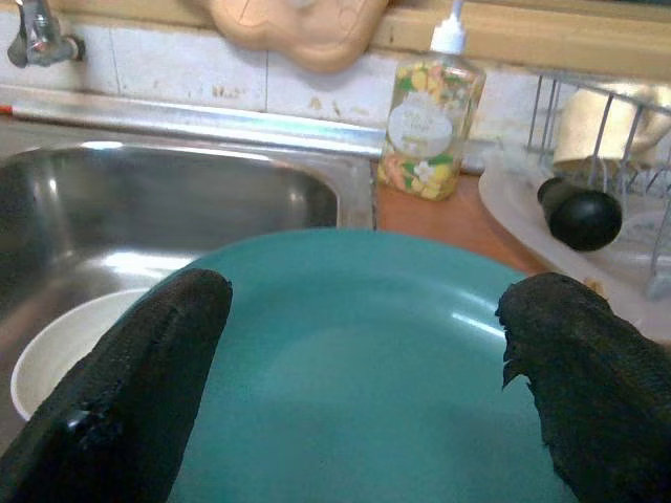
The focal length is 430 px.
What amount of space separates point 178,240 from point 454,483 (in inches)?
16.78

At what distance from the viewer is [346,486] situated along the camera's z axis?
0.150 meters

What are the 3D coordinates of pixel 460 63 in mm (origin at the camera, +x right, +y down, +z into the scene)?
(109, -160, 365)

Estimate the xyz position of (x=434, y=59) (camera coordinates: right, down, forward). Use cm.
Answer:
(8.7, -16.5, 36.7)

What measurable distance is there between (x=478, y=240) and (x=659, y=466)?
1.008 feet

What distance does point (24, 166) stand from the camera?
42.3cm

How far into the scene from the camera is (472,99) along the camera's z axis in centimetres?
37.0

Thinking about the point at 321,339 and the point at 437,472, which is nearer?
the point at 437,472

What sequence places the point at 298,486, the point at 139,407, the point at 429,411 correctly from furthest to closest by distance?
the point at 429,411 → the point at 298,486 → the point at 139,407

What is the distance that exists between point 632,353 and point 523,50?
1.611 feet

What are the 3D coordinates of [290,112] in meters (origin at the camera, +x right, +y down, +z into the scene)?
(-0.055, -0.166, 0.519)

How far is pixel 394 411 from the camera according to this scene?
0.585 ft

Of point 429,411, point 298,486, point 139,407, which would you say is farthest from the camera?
point 429,411

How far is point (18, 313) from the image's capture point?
1.375 ft

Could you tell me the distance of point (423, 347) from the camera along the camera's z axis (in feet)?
0.690

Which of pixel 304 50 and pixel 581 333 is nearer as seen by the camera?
pixel 581 333

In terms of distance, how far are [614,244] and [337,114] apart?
0.330 m

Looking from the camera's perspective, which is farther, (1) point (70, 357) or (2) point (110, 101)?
(2) point (110, 101)

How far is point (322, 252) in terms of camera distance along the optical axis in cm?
22.6

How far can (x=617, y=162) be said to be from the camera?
1.256 ft

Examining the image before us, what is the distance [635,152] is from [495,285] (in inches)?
9.99

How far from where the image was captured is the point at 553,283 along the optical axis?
3.57 inches

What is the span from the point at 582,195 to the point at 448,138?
0.420 feet
